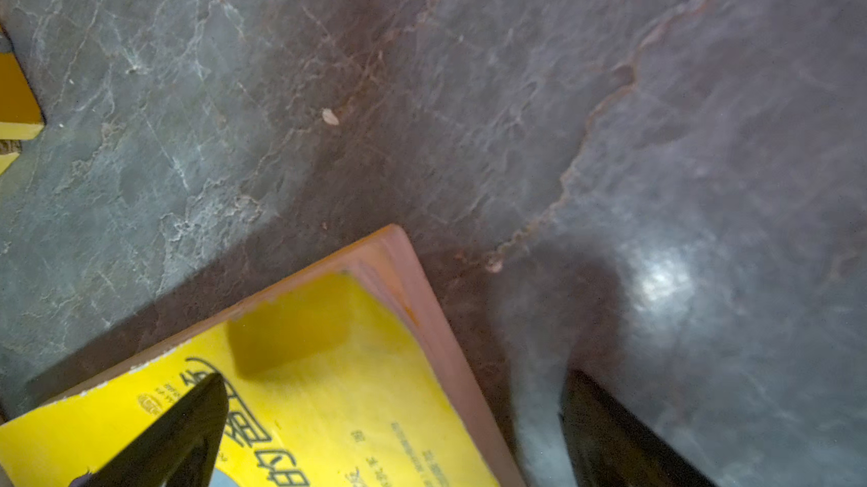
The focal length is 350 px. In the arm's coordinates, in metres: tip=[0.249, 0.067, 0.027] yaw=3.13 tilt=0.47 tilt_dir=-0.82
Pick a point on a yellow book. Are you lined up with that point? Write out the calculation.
Yellow book: at (349, 432)
Going straight down, the gripper lands at: (386, 395)
Gap right in the image: about -0.009 m
Gap up in the image: about -0.009 m
Image right, in the arm's axes = (cos(yaw), sin(yaw)) = (cos(3.13), sin(3.13)) = (-1.000, 0.012)
Image up, in the arm's axes = (-sin(yaw), cos(yaw)) = (-0.012, -1.000)
Move = gap right * image right + gap up * image up = -0.009 * (-1.000, 0.012) + (-0.009) * (-0.012, -1.000) = (0.009, 0.009) m
Goal = tip + move = (0.249, 0.067) + (0.009, 0.009) = (0.258, 0.076) m
Length of the move = sqrt(0.009^2 + 0.009^2) = 0.013 m
Lined up (within 0.02 m)? 0.013 < 0.02, so yes
